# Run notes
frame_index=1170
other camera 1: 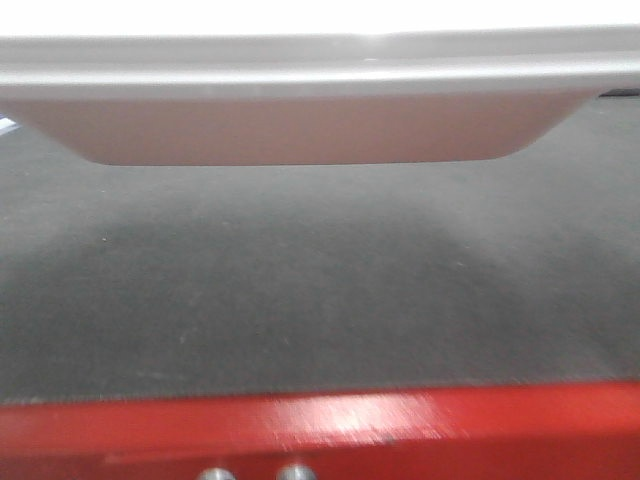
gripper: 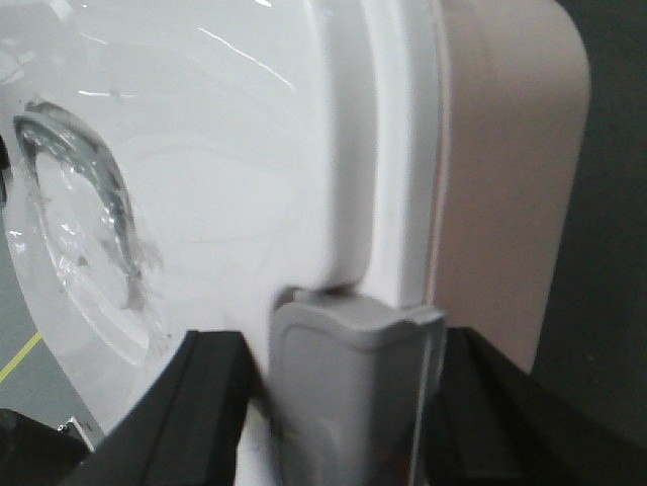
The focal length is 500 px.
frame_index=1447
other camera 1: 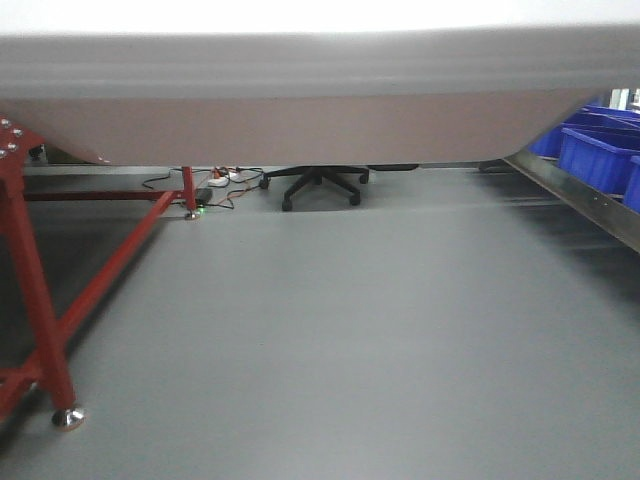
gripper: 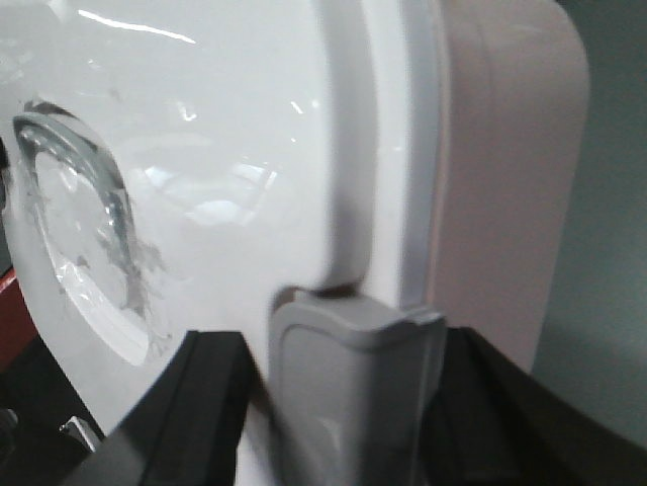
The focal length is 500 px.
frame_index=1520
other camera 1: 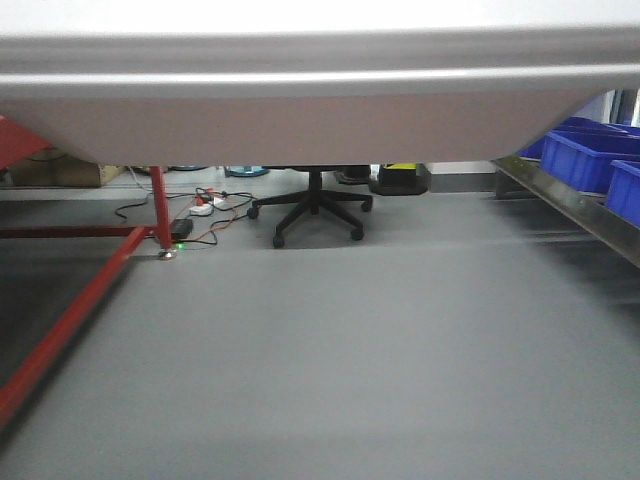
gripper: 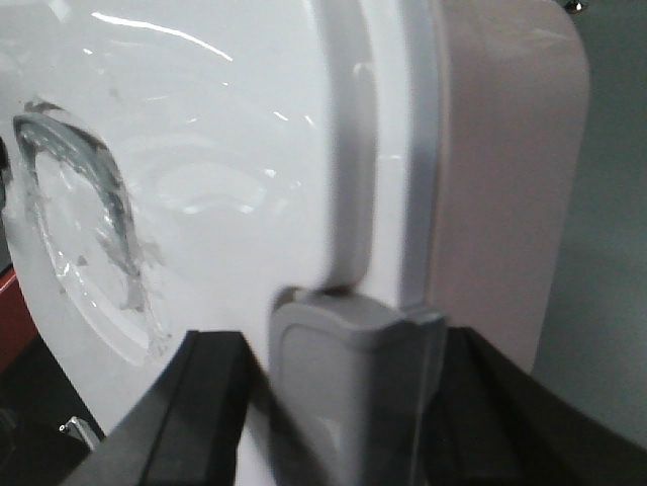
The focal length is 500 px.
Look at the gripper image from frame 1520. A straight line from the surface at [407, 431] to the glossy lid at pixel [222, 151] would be 6.7 cm long.
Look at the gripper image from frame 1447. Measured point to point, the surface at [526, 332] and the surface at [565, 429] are 5.8 cm apart.
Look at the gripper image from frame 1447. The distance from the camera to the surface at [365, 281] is 9.5 cm.
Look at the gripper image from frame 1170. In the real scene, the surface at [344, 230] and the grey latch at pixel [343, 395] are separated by 2.8 cm, point to point.
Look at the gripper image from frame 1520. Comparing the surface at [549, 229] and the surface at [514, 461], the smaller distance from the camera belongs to the surface at [514, 461].
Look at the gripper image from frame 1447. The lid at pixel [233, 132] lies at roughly 10.2 cm from the camera.
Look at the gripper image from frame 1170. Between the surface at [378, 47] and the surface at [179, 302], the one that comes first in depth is the surface at [378, 47].
